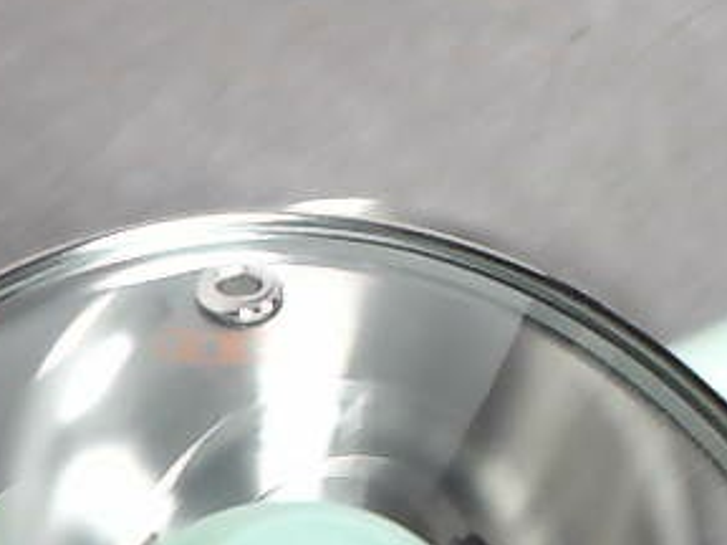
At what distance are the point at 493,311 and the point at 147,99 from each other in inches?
13.24

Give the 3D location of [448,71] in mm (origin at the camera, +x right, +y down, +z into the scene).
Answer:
(37, -89, 512)

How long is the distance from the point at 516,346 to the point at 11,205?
0.320 metres

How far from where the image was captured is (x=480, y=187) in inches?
18.88

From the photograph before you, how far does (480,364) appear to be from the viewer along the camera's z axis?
17.5cm

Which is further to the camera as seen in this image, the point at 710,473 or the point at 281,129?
the point at 281,129

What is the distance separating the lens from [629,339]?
0.582 ft

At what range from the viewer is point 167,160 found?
1.540 ft

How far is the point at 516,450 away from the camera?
16.8 centimetres

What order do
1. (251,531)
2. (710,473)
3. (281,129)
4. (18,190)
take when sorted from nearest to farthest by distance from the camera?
1. (251,531)
2. (710,473)
3. (18,190)
4. (281,129)

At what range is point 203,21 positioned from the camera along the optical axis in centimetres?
51.3

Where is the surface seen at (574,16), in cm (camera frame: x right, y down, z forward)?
(9.7, -11.8, 53.9)

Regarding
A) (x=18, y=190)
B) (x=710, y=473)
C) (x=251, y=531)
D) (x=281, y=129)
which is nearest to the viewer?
(x=251, y=531)

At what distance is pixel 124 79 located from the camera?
0.491 meters

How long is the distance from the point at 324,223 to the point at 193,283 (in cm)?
2.5

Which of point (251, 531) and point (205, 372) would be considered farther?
point (205, 372)

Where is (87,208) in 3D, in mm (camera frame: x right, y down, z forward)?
(-110, -26, 452)

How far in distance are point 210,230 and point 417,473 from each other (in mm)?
50

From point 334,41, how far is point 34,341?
365 millimetres

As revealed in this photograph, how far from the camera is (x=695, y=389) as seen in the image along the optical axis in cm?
17.4

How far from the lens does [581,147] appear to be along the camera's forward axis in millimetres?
496

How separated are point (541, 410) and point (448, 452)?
0.62 inches
